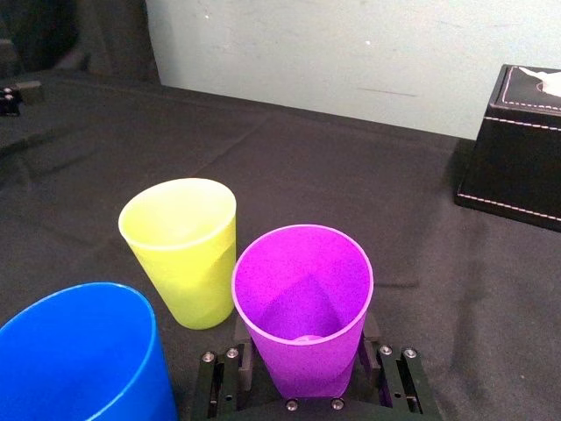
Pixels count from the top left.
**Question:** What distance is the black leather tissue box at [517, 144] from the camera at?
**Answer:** 267 millimetres

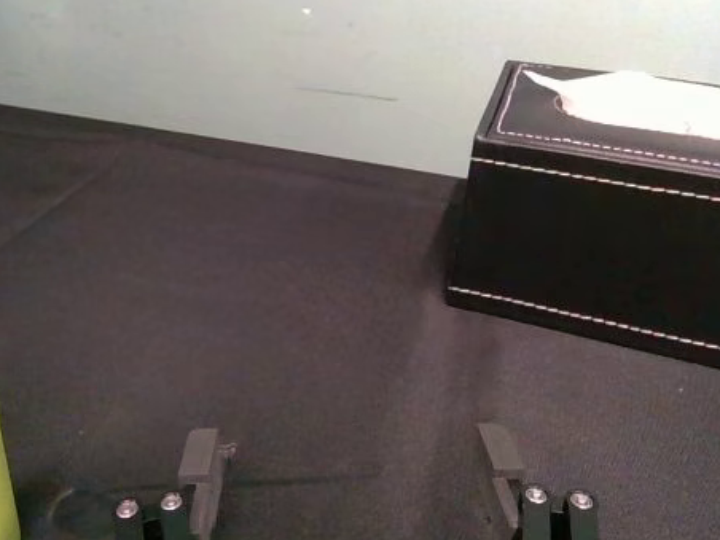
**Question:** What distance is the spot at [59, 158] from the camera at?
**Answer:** 453 millimetres

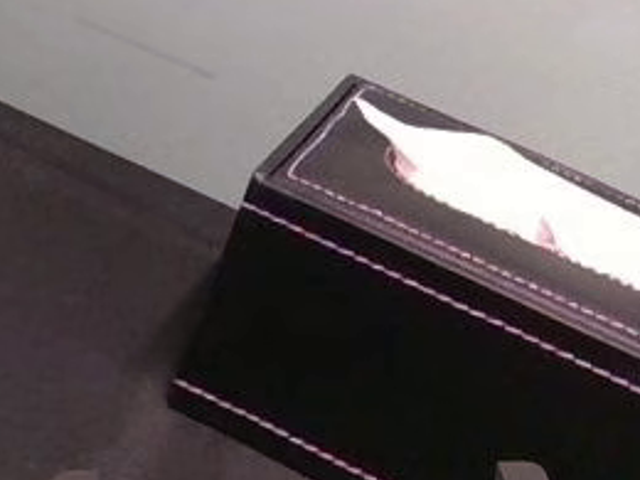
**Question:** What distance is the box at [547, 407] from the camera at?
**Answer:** 299 millimetres

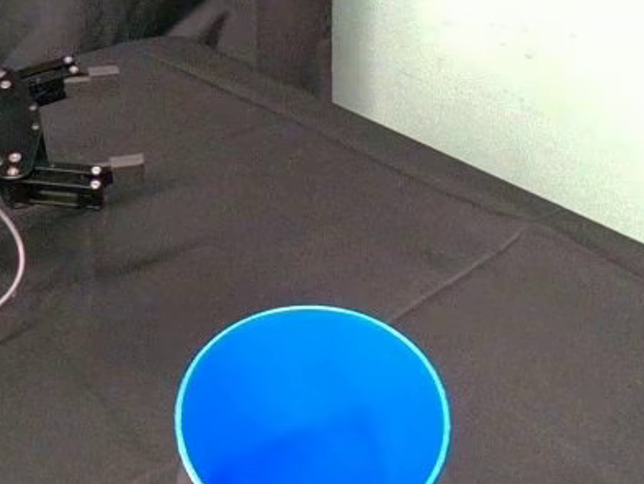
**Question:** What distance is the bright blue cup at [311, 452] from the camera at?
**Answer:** 185 millimetres

